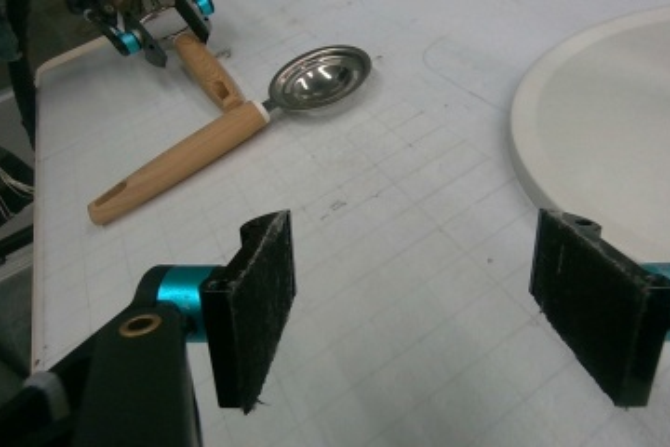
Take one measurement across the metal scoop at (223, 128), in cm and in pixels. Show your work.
Physical size ≈ 18.9 cm
Edge pixels: (104, 192), (365, 53)
Size in the image = sqrt((365 - 104)^2 + (192 - 53)^2) = 296 px
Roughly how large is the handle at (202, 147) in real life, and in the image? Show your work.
Physical size ≈ 12.0 cm
Edge pixels: (92, 217), (263, 109)
Size in the image = sqrt((263 - 92)^2 + (217 - 109)^2) = 202 px
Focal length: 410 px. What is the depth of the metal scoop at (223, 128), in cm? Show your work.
Distance = focal length * physical size / size in the image = 410 * 18.9 / 296 = 26.2 cm
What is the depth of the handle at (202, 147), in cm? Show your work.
Distance = focal length * physical size / size in the image = 410 * 12.0 / 202 = 24.4 cm
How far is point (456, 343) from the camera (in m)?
0.155
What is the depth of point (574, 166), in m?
0.183
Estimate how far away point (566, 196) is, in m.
0.174
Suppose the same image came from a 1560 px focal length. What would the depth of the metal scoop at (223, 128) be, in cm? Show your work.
Distance = focal length * physical size / size in the image = 1560 * 18.9 / 296 = 99.6 cm
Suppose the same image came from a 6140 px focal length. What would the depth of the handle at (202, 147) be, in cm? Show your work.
Distance = focal length * physical size / size in the image = 6140 * 12.0 / 202 = 364.8 cm
